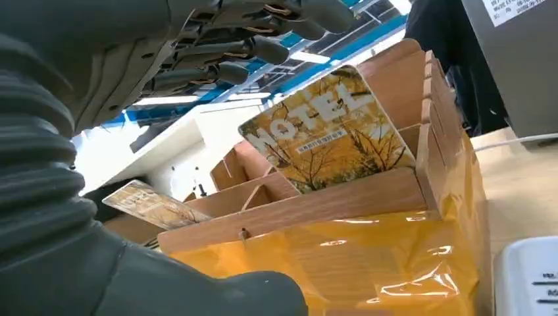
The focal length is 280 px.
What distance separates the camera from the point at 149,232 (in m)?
1.014

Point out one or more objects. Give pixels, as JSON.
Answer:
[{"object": "box", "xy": [343, 205]}, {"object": "card", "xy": [329, 131]}]
